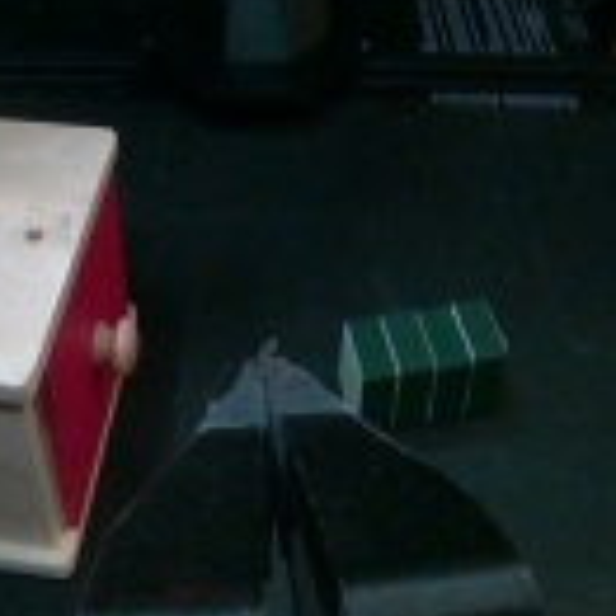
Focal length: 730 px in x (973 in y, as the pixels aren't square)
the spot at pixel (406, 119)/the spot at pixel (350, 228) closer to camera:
the spot at pixel (350, 228)
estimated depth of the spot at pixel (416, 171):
58.7 centimetres
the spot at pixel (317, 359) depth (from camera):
46.6 centimetres
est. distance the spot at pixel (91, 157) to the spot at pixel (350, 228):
21.7 centimetres
